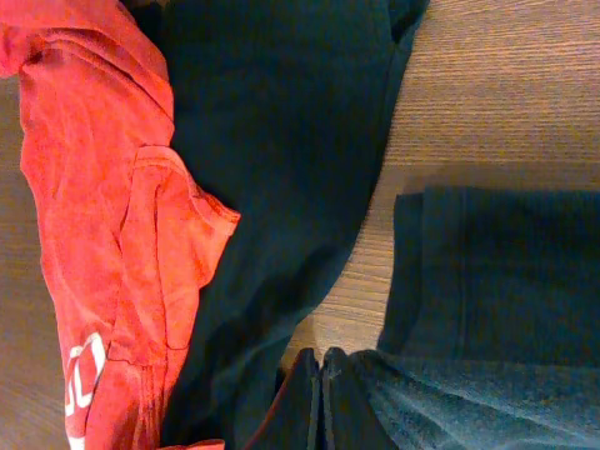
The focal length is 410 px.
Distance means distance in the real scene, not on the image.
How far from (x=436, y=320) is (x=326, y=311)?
7.8 cm

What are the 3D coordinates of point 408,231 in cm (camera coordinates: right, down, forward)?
(6.7, 0.4, 24.7)

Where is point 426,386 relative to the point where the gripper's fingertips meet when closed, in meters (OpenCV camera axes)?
(0.064, 0.055, 0.122)

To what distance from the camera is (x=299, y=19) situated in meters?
0.261

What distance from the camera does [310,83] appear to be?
0.853 ft

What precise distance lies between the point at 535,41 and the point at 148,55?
248mm

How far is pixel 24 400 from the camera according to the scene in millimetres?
411

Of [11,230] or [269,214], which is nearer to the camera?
[269,214]

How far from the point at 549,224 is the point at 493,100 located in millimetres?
78

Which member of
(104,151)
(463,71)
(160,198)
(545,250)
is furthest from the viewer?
(104,151)

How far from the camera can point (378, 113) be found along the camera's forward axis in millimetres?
251

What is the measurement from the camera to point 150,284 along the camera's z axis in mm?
298

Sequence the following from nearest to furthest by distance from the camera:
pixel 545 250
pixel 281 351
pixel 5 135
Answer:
pixel 545 250 → pixel 281 351 → pixel 5 135

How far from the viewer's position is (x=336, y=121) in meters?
0.258

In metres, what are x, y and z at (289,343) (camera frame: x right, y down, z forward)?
(-0.007, 0.084, 0.290)

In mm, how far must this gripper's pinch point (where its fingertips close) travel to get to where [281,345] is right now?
181

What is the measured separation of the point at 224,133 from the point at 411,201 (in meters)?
0.136

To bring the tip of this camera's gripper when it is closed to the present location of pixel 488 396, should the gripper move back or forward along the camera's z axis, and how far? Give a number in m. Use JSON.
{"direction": "forward", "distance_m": 0.110}

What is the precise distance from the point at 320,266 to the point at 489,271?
0.339 feet

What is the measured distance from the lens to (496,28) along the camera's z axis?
0.744 feet

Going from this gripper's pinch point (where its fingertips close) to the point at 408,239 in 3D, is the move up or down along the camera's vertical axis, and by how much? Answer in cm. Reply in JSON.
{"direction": "up", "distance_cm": 2.5}

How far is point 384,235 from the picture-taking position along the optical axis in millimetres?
259

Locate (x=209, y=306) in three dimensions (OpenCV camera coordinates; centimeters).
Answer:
(-6.5, 5.9, 29.6)

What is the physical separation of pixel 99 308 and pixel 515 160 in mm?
304

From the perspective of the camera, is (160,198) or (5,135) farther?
(5,135)

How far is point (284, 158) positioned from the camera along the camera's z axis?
0.271 metres

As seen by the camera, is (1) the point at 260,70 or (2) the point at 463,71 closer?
(2) the point at 463,71
